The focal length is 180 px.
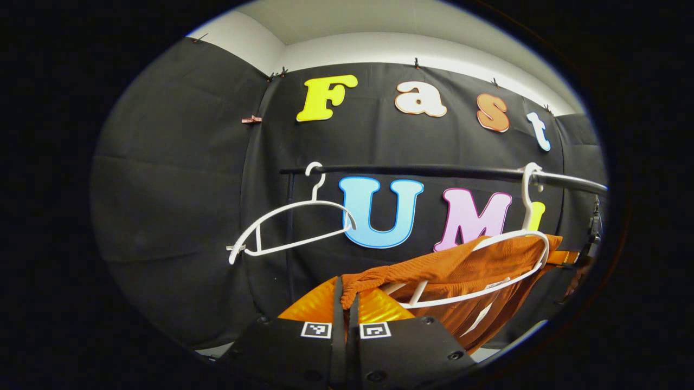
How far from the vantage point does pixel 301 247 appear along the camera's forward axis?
2.406 feet

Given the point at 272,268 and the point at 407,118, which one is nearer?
the point at 407,118

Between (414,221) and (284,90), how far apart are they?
1002mm

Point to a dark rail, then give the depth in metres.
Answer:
(434,172), 0.201 metres

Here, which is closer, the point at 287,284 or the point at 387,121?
the point at 387,121

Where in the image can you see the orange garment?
[461,271]

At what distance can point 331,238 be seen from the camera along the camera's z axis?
698 millimetres

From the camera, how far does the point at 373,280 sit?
121mm

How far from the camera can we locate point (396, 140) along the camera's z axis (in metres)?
0.64

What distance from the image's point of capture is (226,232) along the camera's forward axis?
0.67 metres

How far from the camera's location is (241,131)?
0.69 metres

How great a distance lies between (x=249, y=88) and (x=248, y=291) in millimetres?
1300

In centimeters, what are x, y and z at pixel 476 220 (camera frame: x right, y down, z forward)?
(51.1, 9.5, 53.9)

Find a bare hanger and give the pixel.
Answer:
(293, 225)

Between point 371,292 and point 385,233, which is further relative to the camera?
point 385,233

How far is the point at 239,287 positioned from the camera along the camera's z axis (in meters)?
0.69

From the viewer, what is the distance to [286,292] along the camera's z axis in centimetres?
77.0

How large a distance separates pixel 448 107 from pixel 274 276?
126.9cm

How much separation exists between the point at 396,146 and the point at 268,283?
0.99 meters

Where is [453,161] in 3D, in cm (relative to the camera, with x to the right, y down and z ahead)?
(42.9, -17.1, 59.0)
